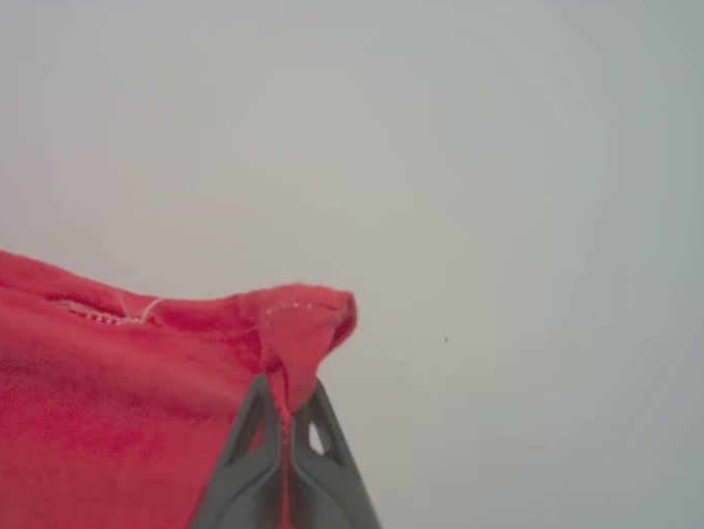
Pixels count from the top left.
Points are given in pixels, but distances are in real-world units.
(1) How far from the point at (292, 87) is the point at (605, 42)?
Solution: 233 mm.
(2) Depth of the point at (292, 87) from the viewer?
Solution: 403 mm.
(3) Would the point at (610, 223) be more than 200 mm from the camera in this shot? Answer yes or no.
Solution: Yes.
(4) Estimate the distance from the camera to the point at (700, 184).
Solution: 406 mm.
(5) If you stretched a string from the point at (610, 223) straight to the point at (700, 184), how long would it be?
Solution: 65 mm.
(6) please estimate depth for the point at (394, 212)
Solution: 418 mm.
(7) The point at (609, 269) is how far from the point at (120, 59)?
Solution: 412 mm.
